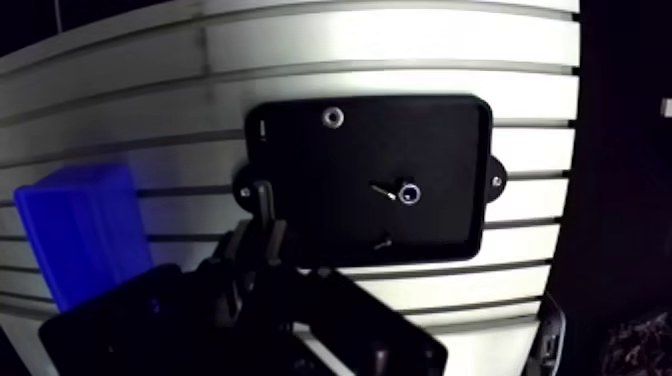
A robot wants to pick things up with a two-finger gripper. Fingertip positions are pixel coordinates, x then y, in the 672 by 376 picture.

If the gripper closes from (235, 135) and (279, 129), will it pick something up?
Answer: Yes

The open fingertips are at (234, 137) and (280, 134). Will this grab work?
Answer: Yes

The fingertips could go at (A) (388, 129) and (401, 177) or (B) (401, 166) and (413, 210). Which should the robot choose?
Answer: B

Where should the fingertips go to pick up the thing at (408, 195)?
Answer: [[399, 170], [409, 207]]

